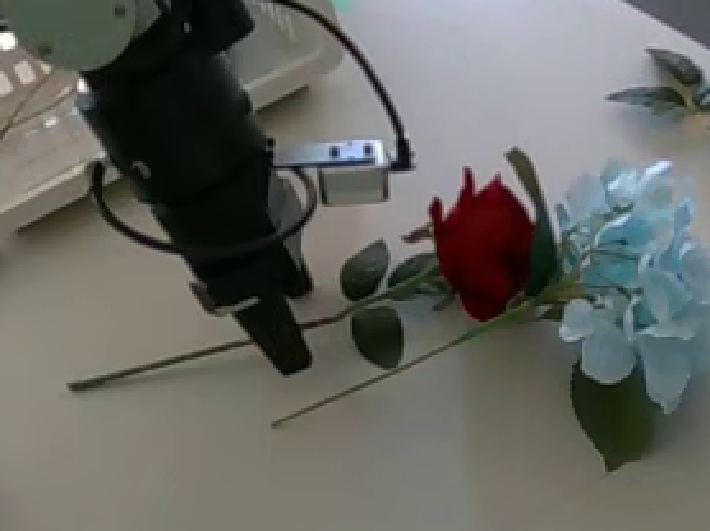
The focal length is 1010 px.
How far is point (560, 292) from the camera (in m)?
0.585
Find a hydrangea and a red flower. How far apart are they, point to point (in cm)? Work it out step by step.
Hydrangea: at (632, 261), depth ~ 54.3 cm
Red flower: at (486, 248), depth ~ 60.6 cm
Offset across the image ~ 7.4 cm
Depth offset = 60.6 - 54.3 = 6.3 cm
Total distance = sqrt(offset across the image**2 + depth offset**2) = sqrt(7.4**2 + 6.3**2) = 9.7 cm
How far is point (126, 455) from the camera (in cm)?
64.6
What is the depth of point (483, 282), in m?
0.613
